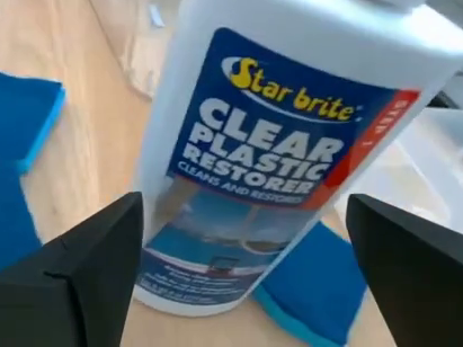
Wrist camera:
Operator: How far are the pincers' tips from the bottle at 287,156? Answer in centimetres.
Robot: Roughly 2.2 centimetres.
